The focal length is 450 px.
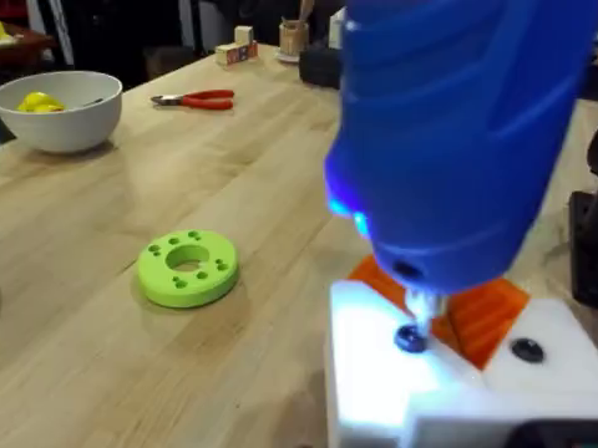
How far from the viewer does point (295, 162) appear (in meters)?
0.602

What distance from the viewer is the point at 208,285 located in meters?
0.380

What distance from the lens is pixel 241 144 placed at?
0.639 metres

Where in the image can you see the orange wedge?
(490, 315)

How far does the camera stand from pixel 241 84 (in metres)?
0.844

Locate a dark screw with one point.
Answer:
(411,336)

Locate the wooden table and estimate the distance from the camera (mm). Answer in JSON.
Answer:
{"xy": [102, 200], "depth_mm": 515}

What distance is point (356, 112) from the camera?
10.6cm

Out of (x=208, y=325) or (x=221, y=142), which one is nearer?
(x=208, y=325)

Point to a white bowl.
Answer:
[57,110]

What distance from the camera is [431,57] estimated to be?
9.3 cm

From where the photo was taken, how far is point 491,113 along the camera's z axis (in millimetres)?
93

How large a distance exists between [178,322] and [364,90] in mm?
312

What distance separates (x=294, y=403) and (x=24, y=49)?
150.8cm

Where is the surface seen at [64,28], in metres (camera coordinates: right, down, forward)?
(-1.319, -1.103, 2.593)

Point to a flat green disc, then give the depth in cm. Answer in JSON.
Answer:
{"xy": [189, 266], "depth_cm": 42.2}

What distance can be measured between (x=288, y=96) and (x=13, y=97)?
41.2 cm

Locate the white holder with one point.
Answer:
(400, 375)

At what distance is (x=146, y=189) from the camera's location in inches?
21.15

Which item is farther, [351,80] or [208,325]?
[208,325]

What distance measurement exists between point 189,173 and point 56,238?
17.2 centimetres

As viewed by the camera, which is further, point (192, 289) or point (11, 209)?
point (11, 209)

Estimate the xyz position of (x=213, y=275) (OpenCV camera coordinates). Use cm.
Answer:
(-7.3, 4.4, 38.8)
